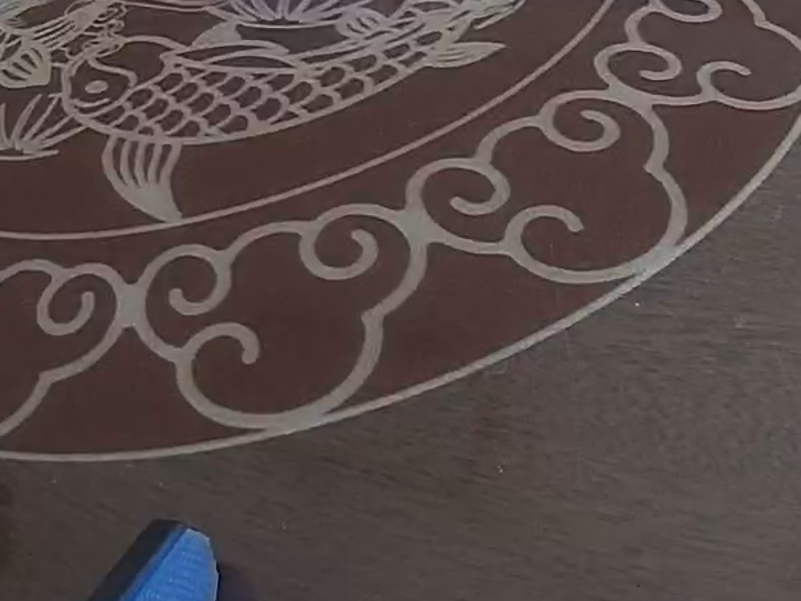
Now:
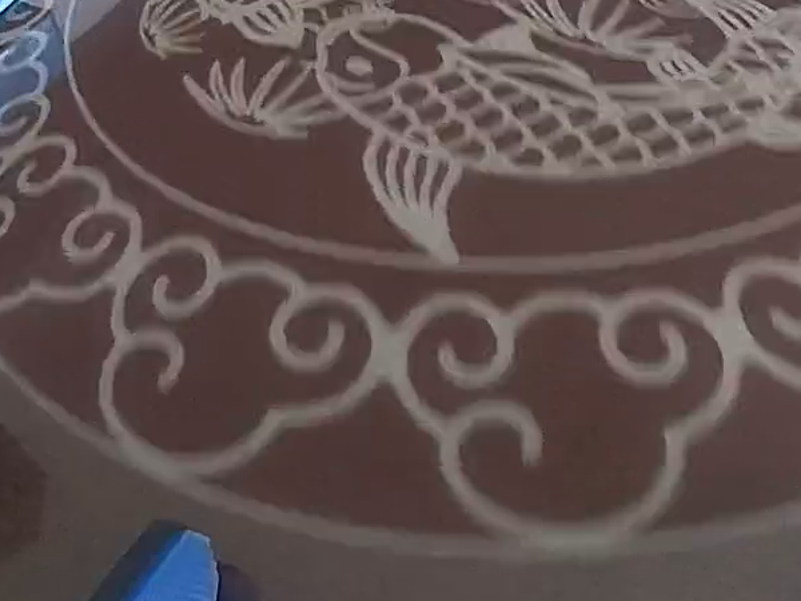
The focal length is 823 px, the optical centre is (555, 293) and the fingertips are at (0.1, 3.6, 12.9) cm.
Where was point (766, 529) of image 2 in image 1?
[460, 376]
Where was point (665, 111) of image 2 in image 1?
[352, 61]
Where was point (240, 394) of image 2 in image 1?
[18, 368]
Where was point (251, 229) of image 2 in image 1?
[16, 237]
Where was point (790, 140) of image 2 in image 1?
[466, 59]
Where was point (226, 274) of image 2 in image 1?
[0, 277]
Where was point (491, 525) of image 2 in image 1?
[224, 424]
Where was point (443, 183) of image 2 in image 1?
[167, 162]
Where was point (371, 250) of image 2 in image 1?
[112, 229]
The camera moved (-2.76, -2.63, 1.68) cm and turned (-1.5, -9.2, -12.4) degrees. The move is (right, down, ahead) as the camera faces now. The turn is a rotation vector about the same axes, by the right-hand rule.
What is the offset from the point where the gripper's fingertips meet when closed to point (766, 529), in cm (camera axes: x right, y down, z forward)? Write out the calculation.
Same point in image 1: (460, 376)
Lens distortion: large, but it mostly cancels out here
Corrected for the turn = (460, 376) rotated by (1.5, 9.2, 12.4) degrees = (578, 346)
Shift in x = 578 − 766 = -188 px
Pixels from centre = 578 − 555 = 23 px
Depth = (focal length × move right − pixels from centre × move ahead) ÷ shift = (823 × (-2.76) − 23 × 1.68) ÷ (-188) = (-2271.48 − 38.64) ÷ (-188) = -2310.12 ÷ (-188) = 12.3 cm
Right of the camera ≈ 3.3 cm
Down from the camera ≈ 3.7 cm
From the fingertips = (right, down, depth) − fingertips = (3.3, 3.7, 12.3) − (0.1, 3.6, 12.9) = (3.2, 0.1, -0.6) cm
Between the fingers? maybe
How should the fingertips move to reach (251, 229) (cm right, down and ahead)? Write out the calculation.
Same point in image 1: (16, 237)
Lens distortion: too large to triangulate
Estimated depth ≈ 15.1 cm
Right of the camera ≈ -5.9 cm
Down from the camera ≈ -1.2 cm
From the fingertips = (right, down, depth) − fingertips = (-5.9, -1.2, 15.1) − (0.1, 3.6, 12.9) = (-6.0, -4.8, 2.2) cm
Between the fingers? no
